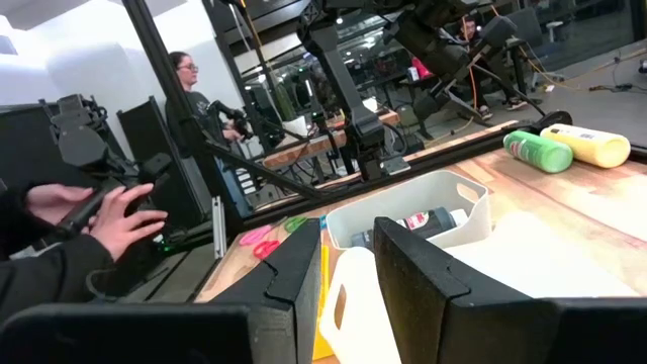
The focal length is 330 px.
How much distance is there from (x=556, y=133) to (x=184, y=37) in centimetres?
281.2

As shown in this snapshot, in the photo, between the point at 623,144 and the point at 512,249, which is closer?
the point at 512,249

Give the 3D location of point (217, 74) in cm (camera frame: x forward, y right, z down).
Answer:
(272.3, -85.8, -89.7)

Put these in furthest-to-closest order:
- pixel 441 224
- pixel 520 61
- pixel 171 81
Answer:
pixel 520 61
pixel 171 81
pixel 441 224

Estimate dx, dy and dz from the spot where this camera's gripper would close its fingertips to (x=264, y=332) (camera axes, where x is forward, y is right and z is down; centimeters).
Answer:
(-6.8, -1.8, 0.0)

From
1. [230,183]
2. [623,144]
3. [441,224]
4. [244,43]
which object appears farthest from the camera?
[244,43]

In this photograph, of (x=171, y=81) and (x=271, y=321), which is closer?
(x=271, y=321)

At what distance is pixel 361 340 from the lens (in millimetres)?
257

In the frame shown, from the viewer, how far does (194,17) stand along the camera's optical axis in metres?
2.66

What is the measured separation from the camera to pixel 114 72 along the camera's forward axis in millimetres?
2672

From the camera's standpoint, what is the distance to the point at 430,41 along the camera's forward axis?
1.637 ft

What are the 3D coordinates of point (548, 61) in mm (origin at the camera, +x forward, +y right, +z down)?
(3784, 2632, -1409)

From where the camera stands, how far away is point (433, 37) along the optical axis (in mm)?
496

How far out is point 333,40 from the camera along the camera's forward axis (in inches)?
27.84

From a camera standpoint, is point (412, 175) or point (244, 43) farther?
point (244, 43)

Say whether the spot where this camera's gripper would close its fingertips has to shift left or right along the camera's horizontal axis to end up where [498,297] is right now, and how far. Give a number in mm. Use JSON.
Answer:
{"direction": "right", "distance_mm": 22}

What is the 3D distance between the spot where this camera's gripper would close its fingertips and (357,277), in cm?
23.6

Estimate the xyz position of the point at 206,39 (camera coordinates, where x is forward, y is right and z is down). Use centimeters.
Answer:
(268.9, -94.1, -117.0)

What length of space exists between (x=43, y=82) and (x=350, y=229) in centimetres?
316.0

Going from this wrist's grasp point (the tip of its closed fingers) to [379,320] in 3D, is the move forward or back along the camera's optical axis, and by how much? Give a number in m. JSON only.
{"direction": "forward", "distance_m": 0.170}

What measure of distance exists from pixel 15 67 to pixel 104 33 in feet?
2.14

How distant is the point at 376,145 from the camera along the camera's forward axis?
74.5 cm

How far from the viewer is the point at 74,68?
262.8 centimetres

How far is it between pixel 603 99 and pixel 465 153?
3.22 m

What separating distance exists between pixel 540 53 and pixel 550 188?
4181 mm

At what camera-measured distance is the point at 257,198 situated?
0.93 m

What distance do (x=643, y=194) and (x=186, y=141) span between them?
791 millimetres
